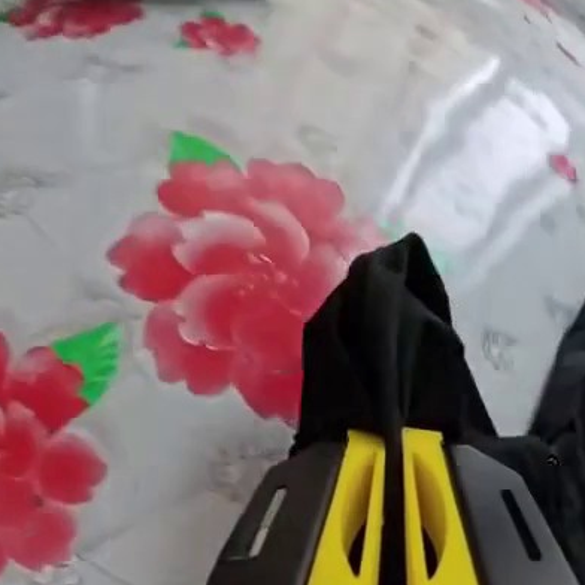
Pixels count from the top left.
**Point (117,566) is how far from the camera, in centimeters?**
Approx. 16.2cm.

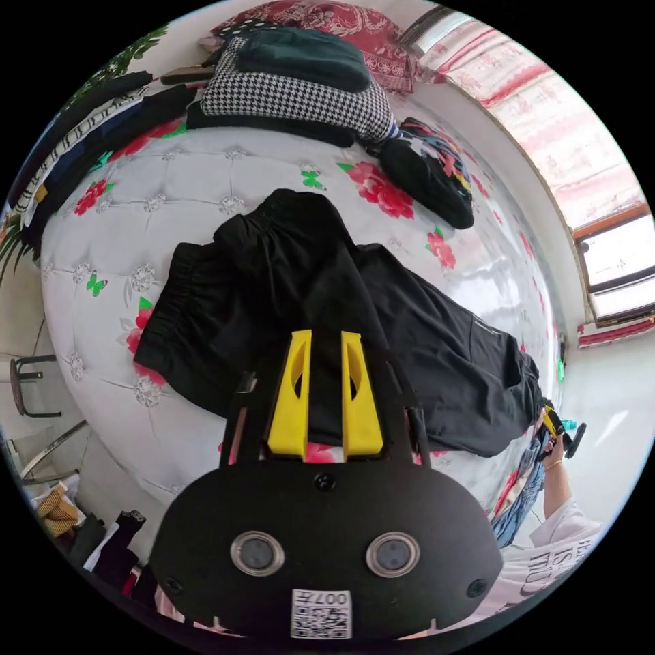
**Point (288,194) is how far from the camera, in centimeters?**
Approx. 18.1cm.

